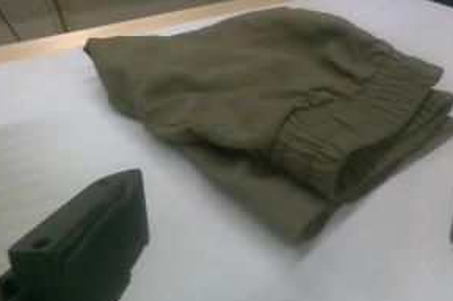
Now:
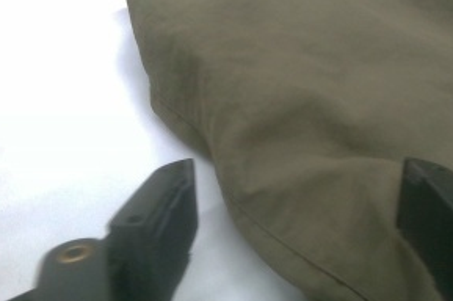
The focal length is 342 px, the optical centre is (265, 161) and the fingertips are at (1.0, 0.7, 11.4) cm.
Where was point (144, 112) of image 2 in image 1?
[106, 109]
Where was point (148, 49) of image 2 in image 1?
[101, 76]
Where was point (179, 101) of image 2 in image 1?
[120, 92]
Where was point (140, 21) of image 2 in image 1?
[98, 65]
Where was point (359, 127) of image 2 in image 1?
[205, 83]
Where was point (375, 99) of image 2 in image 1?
[217, 74]
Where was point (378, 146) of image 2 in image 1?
[214, 89]
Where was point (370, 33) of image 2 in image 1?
[218, 54]
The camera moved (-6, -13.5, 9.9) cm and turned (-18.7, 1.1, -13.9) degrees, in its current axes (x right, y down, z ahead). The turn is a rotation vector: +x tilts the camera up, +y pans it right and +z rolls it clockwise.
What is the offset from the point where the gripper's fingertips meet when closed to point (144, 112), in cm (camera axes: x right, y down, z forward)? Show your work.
Match in image 1: (106, 109)
Lens distortion: small
With the camera's turn undone = (106, 109) rotated by (18.7, -1.1, 13.9) degrees = (110, -61)
Disparity in y = -61 - 112 = -173 px
Pixels from centre = -61 - 161 = -222 px
Depth = (focal length * move down - pixels from centre * move ahead) / disparity = (342 * (-13.5) - (-222) * 9.9) / (-173) = (-4617 - (-2197.8)) / (-173) = -2419.2 / (-173) = 14.0 cm
Right of the camera = (x - centre x) * depth / focal length = (144 - 265) * 14.0 / 342 = -5.0 cm
Down from the camera = (y - centre y) * depth / focal length = (112 - 161) * 14.0 / 342 = -2.0 cm
From the fingertips = (right, down, depth) - fingertips = (-5.0, -2.0, 14.0) - (1.0, 0.7, 11.4) = (-6.0, -2.7, 2.6) cm
Between the fingers? no
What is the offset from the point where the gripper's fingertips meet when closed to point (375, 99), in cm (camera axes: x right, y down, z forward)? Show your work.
Match in image 1: (217, 74)
Lens distortion: small
With the camera's turn undone = (217, 74) rotated by (18.7, -1.1, 13.9) degrees = (243, -72)
Disparity in y = -72 - 99 = -171 px
Pixels from centre = -72 - 161 = -233 px
Depth = (focal length * move down - pixels from centre * move ahead) / disparity = (342 * (-13.5) - (-233) * 9.9) / (-171) = (-4617 - (-2306.7)) / (-171) = -2310.3 / (-171) = 13.5 cm
Right of the camera = (x - centre x) * depth / focal length = (375 - 265) * 13.5 / 342 = 4.3 cm
Down from the camera = (y - centre y) * depth / focal length = (99 - 161) * 13.5 / 342 = -2.4 cm
From the fingertips = (right, down, depth) - fingertips = (4.3, -2.4, 13.5) - (1.0, 0.7, 11.4) = (3.3, -3.1, 2.1) cm
Between the fingers? no
